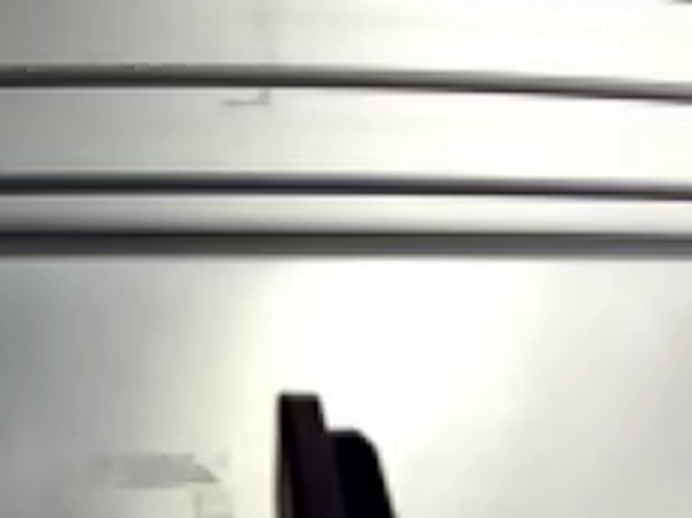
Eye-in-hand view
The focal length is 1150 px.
point (196, 190) depth (from camera) ... 51.5 centimeters
point (588, 172) distance to camera ... 54.3 centimeters
point (25, 223) range from camera ... 50.6 centimeters
point (627, 160) range from camera ... 54.4 centimeters
depth to point (552, 276) ... 55.2 centimeters
camera range to point (304, 384) ... 55.3 centimeters
